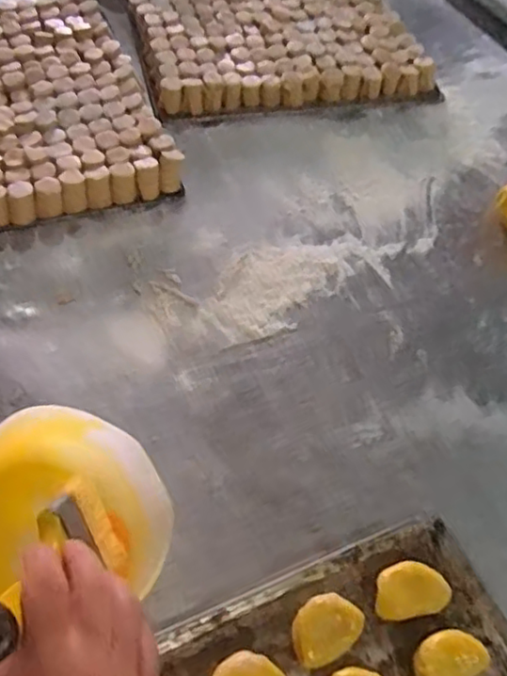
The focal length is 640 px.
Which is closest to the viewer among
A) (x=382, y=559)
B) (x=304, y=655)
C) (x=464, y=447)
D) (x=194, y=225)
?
(x=304, y=655)

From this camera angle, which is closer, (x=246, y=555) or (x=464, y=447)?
(x=246, y=555)

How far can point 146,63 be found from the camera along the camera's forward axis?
0.938 m

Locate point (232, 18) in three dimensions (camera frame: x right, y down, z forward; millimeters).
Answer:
(-36, -522, 990)

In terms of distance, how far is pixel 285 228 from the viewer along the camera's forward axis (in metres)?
0.834

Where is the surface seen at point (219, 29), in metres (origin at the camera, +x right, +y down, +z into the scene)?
(-0.056, -0.494, 0.970)

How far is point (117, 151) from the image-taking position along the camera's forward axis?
2.611 ft

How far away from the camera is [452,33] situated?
111.6 centimetres

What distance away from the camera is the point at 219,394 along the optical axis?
2.308 ft

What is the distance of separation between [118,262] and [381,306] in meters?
0.317

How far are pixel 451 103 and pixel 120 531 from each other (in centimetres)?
82.3

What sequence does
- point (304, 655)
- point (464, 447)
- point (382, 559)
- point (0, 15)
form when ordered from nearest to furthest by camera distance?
point (304, 655)
point (382, 559)
point (464, 447)
point (0, 15)

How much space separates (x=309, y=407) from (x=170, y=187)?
326 mm

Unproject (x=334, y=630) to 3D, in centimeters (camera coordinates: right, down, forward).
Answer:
(5.9, 23.6, 59.8)

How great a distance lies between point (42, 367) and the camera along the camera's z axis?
67.3 centimetres

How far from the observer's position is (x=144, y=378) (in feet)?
2.267

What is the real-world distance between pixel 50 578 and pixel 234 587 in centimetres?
28.7

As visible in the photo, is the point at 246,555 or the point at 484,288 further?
the point at 484,288

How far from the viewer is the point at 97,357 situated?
691 mm

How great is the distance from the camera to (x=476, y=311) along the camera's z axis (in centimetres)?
82.1

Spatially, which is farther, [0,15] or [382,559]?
[0,15]

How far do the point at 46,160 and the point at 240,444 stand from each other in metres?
0.422

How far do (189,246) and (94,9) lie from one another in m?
0.483
